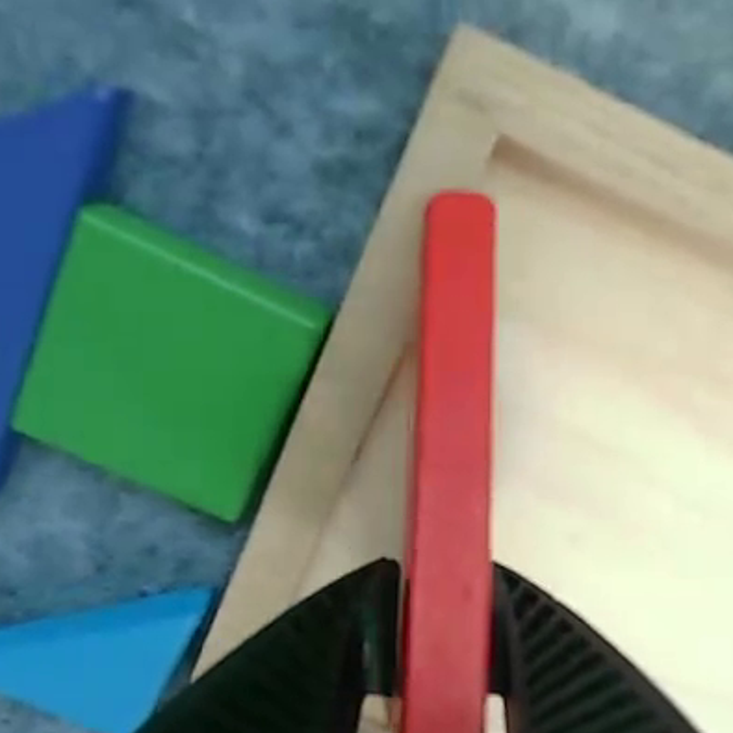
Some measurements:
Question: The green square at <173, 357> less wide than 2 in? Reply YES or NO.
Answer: YES

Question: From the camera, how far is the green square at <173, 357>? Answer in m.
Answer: 0.118 m

